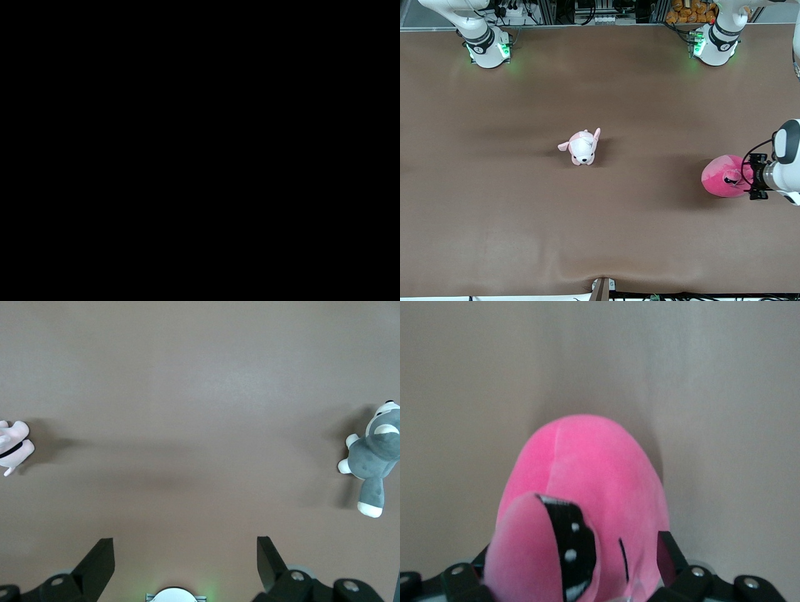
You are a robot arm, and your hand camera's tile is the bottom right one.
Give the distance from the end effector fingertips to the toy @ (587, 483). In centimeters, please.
Approx. 4.5 cm
